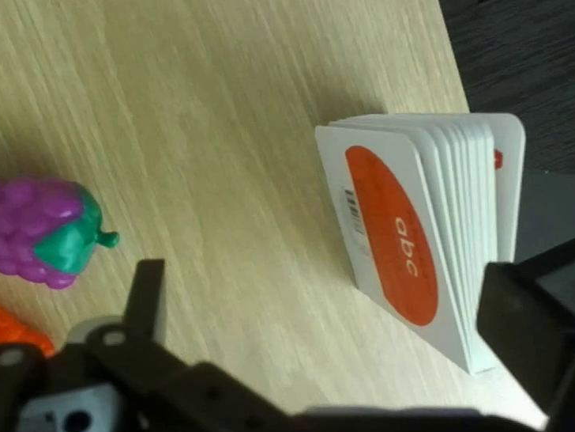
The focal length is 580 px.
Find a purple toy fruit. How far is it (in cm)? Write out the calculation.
Position in the image: (20, 223)
Endpoints: (6, 273), (34, 178)
Size in pixels = √((34 - 6)² + (273 - 178)²) = 99 px
Physical size ≈ 4.0 cm
Depth = focal length × physical size / size in pixels = 580 × 4.0 / 99 = 23.4 cm
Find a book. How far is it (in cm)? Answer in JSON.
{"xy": [424, 170], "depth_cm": 19.6}
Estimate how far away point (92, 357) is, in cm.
11.1
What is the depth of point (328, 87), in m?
0.284
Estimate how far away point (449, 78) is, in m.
0.295
